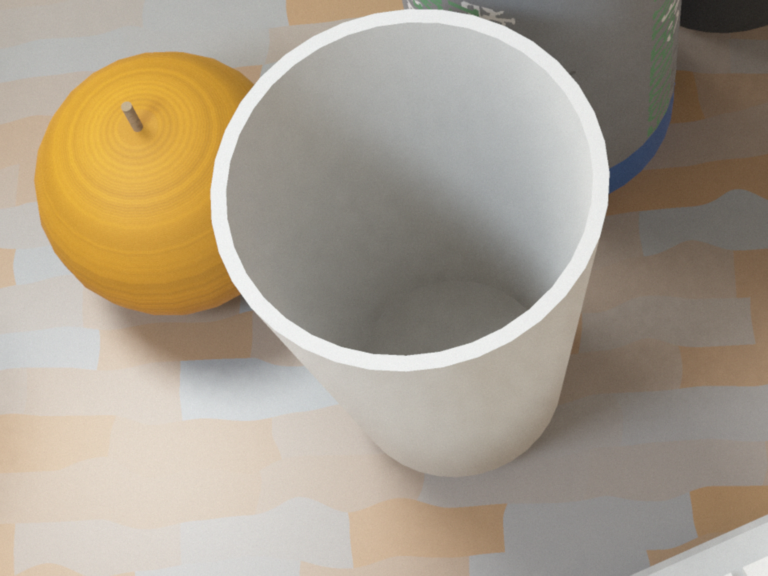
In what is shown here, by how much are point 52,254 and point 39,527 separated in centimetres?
7.4

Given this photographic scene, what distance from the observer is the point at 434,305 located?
42.4cm

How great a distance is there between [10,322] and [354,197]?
0.11 metres

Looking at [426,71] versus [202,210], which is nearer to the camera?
[426,71]

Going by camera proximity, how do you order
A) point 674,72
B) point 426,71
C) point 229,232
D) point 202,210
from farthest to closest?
point 674,72 > point 202,210 > point 426,71 > point 229,232

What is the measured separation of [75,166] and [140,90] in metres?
0.02

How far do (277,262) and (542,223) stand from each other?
0.204 feet

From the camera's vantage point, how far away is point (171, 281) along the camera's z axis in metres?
0.40

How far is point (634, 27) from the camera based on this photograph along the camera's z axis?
365 millimetres

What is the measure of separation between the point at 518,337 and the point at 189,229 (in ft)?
0.36

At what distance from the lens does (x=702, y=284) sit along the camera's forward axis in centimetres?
42.2

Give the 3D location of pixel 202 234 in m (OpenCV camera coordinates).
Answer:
(-0.042, -0.012, 0.390)

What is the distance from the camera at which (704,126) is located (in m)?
0.44

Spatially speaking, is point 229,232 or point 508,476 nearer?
point 229,232

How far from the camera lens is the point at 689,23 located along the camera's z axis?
1.467ft

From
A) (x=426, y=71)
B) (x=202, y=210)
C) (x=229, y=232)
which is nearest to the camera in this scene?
(x=229, y=232)

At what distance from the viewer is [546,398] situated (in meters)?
0.38

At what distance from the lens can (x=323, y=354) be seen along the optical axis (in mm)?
308

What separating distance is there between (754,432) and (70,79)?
0.21 meters

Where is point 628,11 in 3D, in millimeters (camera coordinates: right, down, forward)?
(52, -59, 357)

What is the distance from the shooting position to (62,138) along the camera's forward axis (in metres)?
0.40

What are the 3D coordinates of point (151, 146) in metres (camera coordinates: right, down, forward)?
(-0.054, -0.033, 0.387)

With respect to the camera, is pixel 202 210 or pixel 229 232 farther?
pixel 202 210
